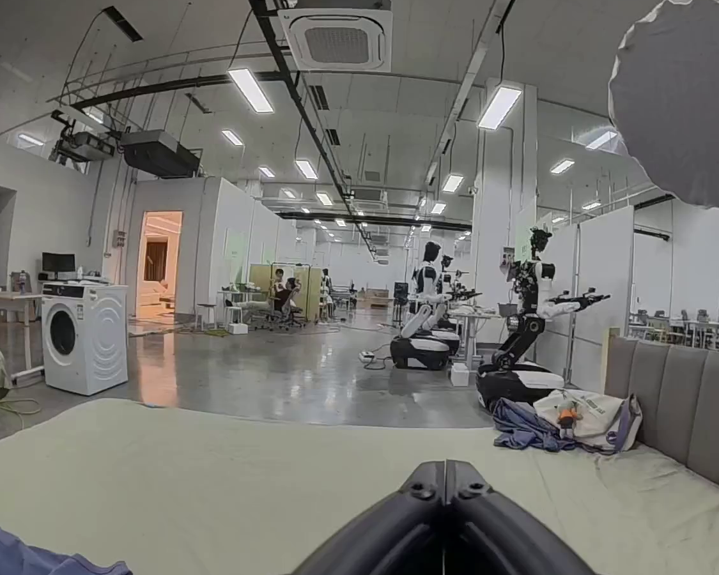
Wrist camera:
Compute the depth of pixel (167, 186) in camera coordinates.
Its depth is about 6908 mm.
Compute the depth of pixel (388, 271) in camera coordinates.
Its depth is about 7756 mm.
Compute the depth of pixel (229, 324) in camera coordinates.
Its depth is about 6328 mm.
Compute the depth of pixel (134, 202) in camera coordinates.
Its depth is about 6870 mm.
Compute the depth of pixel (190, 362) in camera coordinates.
Its depth is about 4050 mm.
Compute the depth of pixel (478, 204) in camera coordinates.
Its depth is about 6262 mm.
